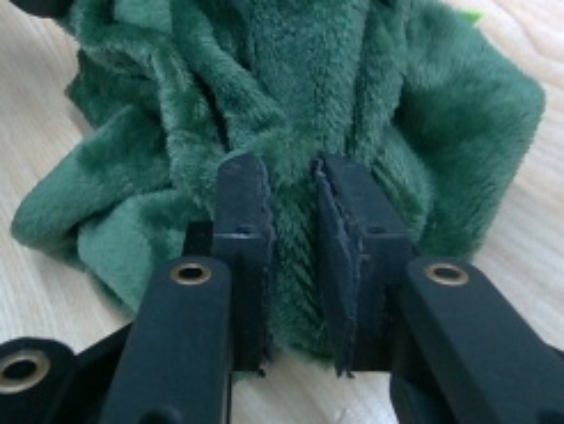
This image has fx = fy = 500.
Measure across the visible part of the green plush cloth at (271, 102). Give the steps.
True span: about 13.4 cm
Opposite edges: (82, 58), (519, 160)
Apparent span = sqrt((519 - 82)^2 + (160 - 58)^2) = 449 px
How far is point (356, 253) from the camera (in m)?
0.07
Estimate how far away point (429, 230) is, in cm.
11.1
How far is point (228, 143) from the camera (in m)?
0.11
